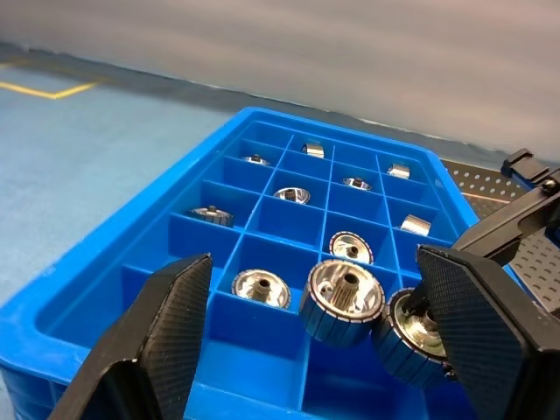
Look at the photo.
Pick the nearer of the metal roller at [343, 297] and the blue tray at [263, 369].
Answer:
metal roller
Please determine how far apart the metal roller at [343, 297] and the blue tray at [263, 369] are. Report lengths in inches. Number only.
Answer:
2.7
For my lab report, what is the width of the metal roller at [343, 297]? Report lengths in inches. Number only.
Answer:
1.3
